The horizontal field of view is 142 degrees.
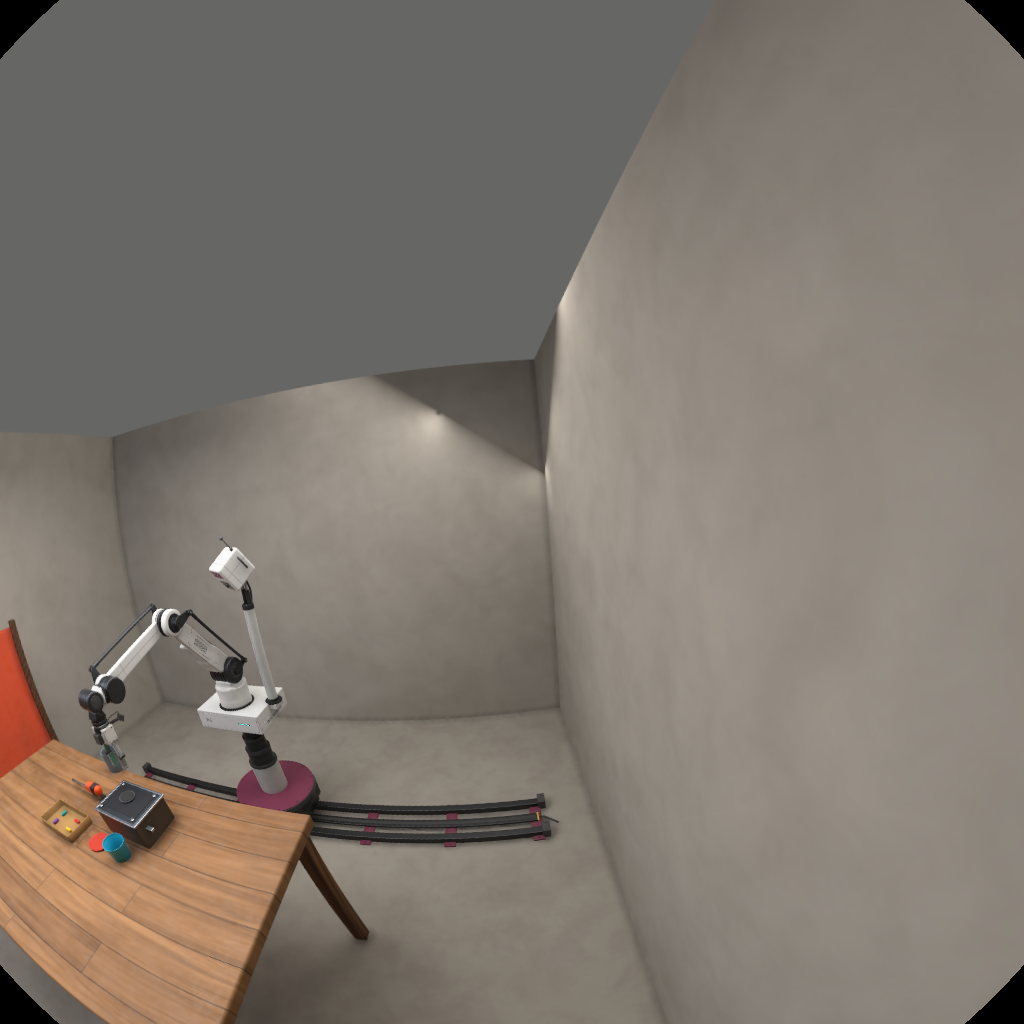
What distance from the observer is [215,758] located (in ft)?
6.707

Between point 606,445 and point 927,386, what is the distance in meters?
1.050

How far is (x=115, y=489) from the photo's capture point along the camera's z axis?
2426 millimetres

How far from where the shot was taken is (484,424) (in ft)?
8.566

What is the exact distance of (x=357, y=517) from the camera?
2613 mm

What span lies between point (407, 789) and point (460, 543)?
1.612 metres

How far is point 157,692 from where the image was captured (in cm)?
258.3

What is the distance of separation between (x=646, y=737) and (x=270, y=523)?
8.747ft

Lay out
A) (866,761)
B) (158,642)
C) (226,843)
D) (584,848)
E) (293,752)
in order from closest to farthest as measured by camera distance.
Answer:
(866,761) → (226,843) → (584,848) → (293,752) → (158,642)

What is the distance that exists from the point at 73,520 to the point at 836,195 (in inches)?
163.38

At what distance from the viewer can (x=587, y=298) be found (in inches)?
48.52

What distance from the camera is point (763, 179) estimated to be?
341mm

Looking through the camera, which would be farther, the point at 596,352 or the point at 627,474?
the point at 596,352

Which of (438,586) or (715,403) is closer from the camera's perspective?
(715,403)

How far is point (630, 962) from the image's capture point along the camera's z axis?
817 mm

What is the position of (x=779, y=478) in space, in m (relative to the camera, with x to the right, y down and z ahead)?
(0.358, -0.045, 0.470)

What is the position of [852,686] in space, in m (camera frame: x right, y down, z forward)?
(0.389, 0.199, 0.327)

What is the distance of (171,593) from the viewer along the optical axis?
2.556 meters

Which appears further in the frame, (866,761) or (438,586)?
(438,586)

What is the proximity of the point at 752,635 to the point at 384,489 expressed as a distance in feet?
7.916

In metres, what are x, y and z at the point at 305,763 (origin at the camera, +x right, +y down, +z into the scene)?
(-1.391, 1.694, 2.174)

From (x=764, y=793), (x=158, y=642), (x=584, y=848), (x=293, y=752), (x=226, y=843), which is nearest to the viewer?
(x=764, y=793)

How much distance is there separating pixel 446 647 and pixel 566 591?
1040 mm
